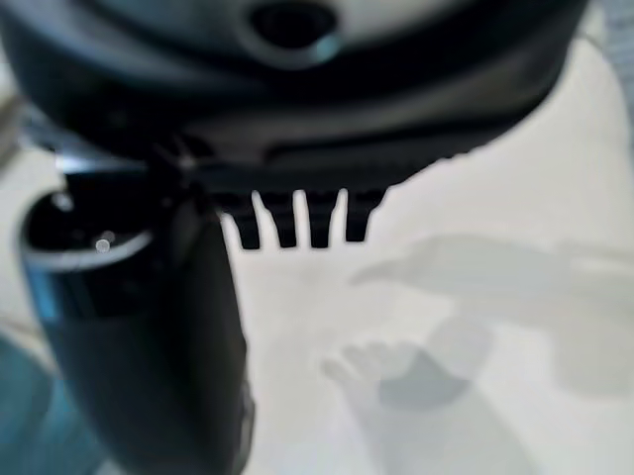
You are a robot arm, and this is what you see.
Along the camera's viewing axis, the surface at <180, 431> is 8 centimeters out.
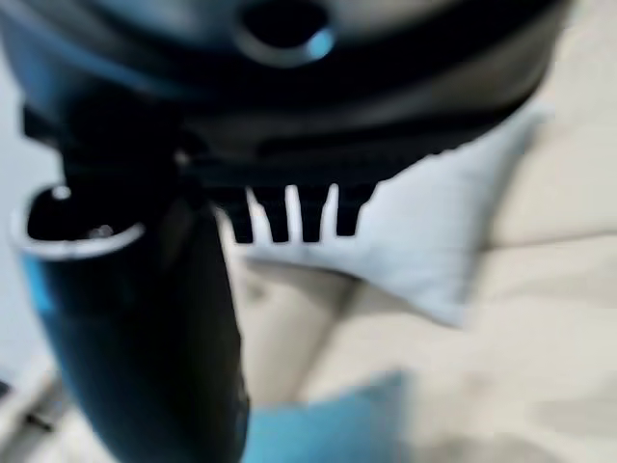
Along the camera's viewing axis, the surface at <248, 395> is 11 centimeters out.
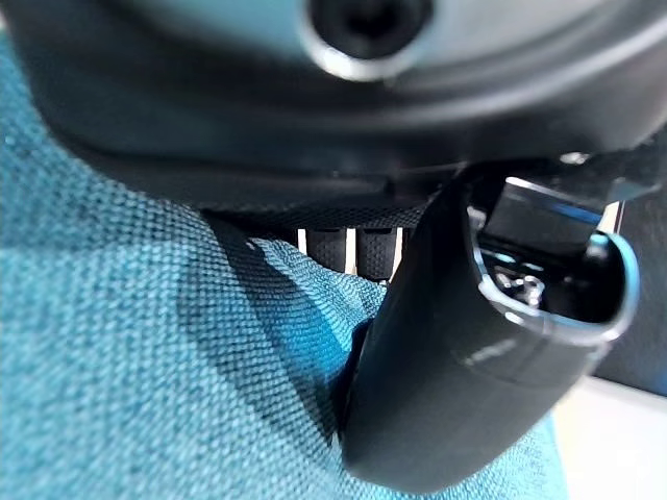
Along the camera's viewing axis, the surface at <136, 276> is 6 centimeters out.
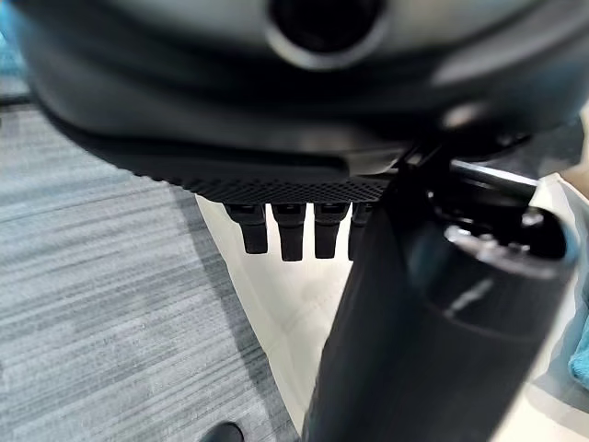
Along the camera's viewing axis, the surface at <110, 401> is 51 centimeters out.
